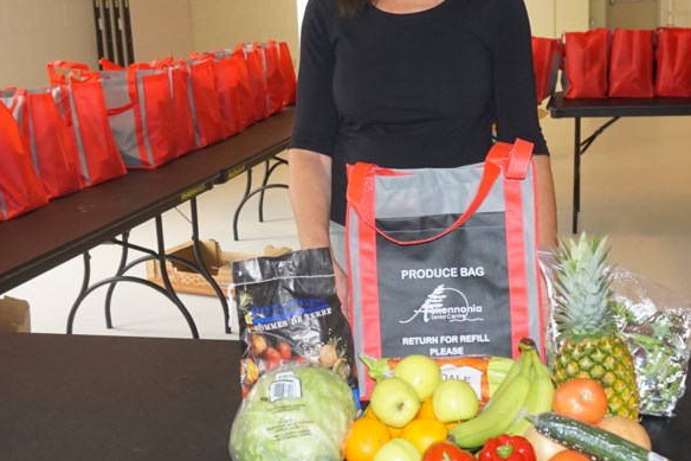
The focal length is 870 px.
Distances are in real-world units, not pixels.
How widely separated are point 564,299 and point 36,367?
94 cm

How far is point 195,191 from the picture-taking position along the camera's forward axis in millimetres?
3562

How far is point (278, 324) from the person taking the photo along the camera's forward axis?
1.29 meters

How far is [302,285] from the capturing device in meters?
1.30

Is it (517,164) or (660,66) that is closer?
(517,164)

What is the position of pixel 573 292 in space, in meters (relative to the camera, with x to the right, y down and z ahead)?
(0.33, 0.09, 1.23)

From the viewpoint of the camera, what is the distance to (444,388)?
1.20 m

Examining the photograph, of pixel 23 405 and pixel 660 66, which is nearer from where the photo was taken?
pixel 23 405

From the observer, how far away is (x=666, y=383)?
124cm

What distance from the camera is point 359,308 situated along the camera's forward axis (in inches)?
53.8

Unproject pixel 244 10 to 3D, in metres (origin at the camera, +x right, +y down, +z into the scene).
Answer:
(-1.26, -2.76, 10.97)

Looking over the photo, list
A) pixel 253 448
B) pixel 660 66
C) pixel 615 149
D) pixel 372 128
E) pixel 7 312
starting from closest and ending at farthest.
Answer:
pixel 253 448
pixel 372 128
pixel 7 312
pixel 660 66
pixel 615 149

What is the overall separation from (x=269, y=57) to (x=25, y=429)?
4.01 m

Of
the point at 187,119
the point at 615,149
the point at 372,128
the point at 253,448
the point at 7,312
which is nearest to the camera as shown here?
the point at 253,448

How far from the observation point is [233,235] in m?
5.92

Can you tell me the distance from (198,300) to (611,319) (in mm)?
3709

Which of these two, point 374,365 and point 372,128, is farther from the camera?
point 372,128

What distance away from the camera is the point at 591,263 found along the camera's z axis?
1.21m

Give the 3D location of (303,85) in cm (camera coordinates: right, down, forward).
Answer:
(-9, -32, 192)

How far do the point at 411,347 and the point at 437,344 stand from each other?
0.13 feet

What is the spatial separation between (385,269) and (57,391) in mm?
586

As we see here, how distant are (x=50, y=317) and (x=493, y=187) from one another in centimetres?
370

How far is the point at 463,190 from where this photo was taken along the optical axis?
1343mm
